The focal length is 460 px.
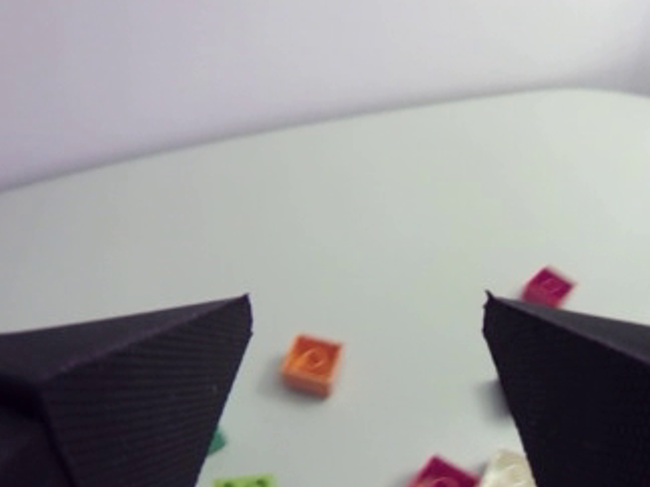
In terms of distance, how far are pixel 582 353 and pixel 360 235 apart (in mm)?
338

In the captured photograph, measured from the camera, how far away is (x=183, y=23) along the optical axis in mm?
450

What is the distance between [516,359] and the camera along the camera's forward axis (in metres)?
0.094

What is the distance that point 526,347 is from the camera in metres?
0.090

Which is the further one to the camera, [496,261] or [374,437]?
[496,261]

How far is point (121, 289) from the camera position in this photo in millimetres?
355

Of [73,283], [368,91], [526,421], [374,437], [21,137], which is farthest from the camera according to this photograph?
[368,91]

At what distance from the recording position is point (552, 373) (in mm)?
79

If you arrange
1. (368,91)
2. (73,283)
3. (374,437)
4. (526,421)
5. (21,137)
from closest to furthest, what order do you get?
(526,421) → (374,437) → (73,283) → (21,137) → (368,91)

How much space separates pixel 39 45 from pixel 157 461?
0.496m

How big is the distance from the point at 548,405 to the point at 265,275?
0.994 ft

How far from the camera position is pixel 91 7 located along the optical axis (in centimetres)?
39.4

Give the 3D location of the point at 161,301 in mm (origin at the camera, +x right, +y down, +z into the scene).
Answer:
(-130, 48, 345)

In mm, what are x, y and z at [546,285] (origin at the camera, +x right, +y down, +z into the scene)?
(173, 37, 328)

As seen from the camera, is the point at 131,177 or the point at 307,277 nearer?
the point at 307,277

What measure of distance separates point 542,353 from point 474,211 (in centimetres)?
36.6

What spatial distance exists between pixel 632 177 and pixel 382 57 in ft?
1.219

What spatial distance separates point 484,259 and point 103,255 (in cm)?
34.1

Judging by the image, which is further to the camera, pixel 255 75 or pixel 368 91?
pixel 368 91

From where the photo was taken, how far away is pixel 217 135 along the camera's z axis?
21.92 inches

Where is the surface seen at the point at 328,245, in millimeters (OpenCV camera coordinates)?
(3, 2, 397)

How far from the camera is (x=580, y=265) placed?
367 mm

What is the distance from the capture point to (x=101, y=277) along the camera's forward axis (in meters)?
0.364
